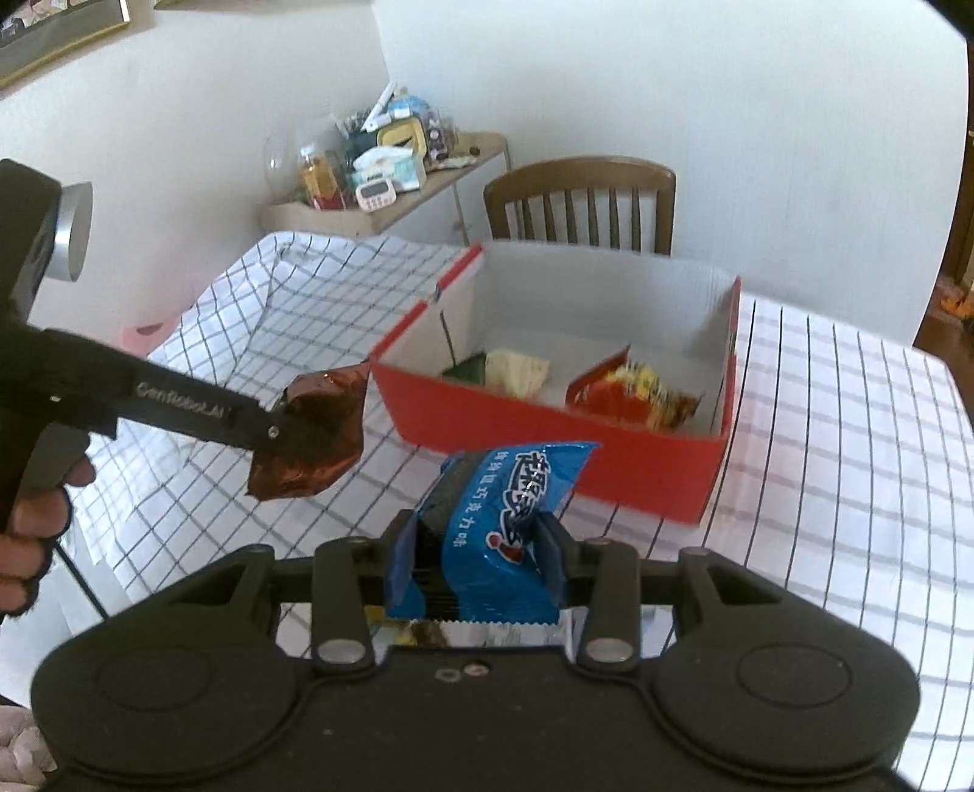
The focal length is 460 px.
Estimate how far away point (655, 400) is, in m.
0.339
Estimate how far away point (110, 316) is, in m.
0.642
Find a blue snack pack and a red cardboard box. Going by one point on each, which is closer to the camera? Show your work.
Blue snack pack: at (492, 573), depth ≈ 11.6 cm
Red cardboard box: at (570, 306), depth ≈ 47.8 cm
Compare the depths: 11.6 < 47.8
Closer: blue snack pack
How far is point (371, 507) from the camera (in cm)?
38.9
